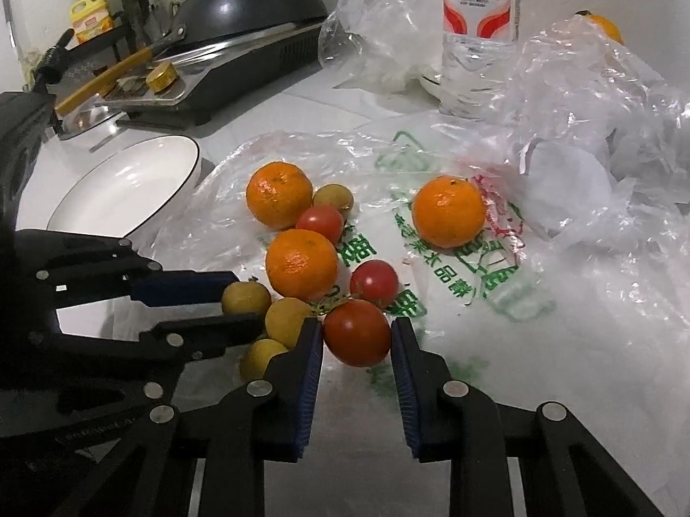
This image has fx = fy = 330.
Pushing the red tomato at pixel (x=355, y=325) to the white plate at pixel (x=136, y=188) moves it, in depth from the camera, farther
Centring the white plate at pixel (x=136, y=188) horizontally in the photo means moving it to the right.
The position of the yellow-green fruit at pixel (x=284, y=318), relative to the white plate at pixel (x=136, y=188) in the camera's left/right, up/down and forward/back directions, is 19 centimeters right, 9 centimeters down and 13 centimeters back.
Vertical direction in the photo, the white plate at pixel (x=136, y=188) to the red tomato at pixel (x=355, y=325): down.
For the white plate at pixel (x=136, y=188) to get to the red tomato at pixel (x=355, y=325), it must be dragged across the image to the right.
